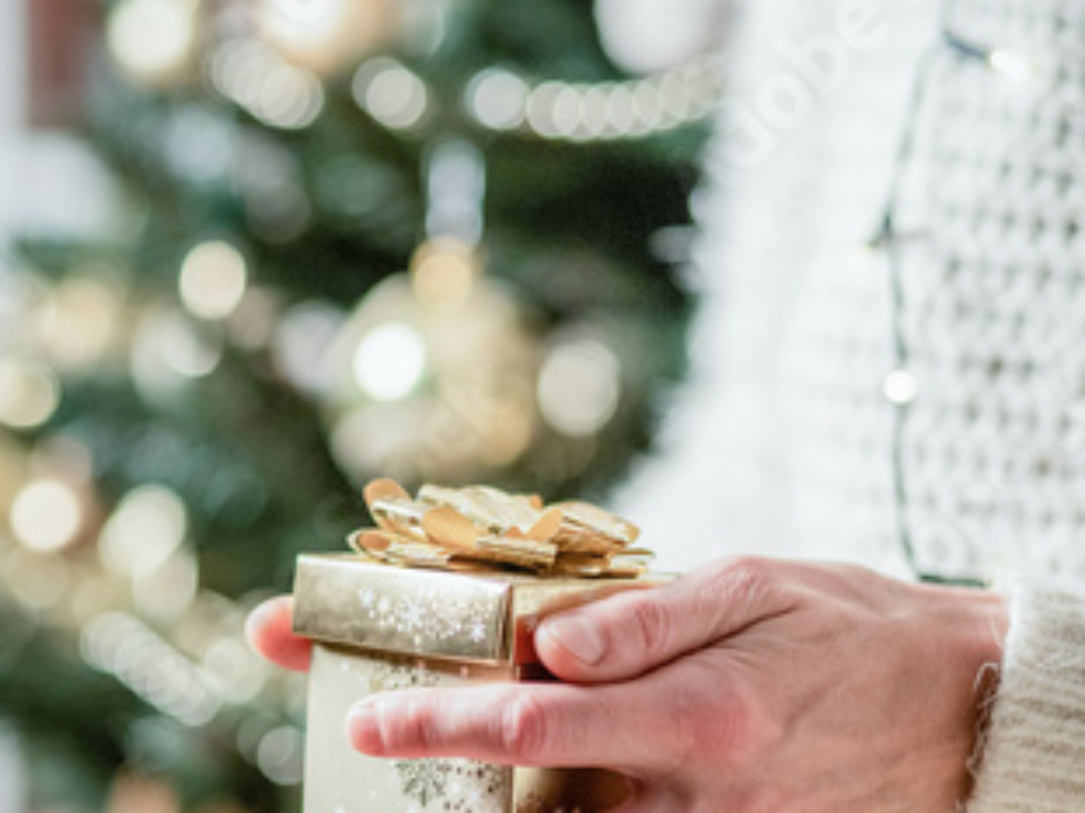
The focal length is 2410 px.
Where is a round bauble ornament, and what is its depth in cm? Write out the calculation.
Pixel: (434, 375)
Endpoints: (395, 476), (476, 256)
Apparent size = sqrt((476 - 395)^2 + (476 - 256)^2) = 234 px
Actual size: about 8.3 cm
Distance from the camera = focal length * actual size / apparent size = 2410 * 8.3 / 234 = 85.5 cm
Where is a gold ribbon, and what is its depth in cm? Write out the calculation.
Pixel: (497, 532)
Endpoints: (357, 532), (650, 553)
Apparent size = sqrt((650 - 357)^2 + (553 - 532)^2) = 294 px
Actual size: about 5.9 cm
Distance from the camera = focal length * actual size / apparent size = 2410 * 5.9 / 294 = 48.4 cm
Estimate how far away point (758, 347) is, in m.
0.670
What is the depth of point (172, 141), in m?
1.010
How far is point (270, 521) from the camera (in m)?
0.950
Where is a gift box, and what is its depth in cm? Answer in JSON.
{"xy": [448, 636], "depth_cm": 46.7}
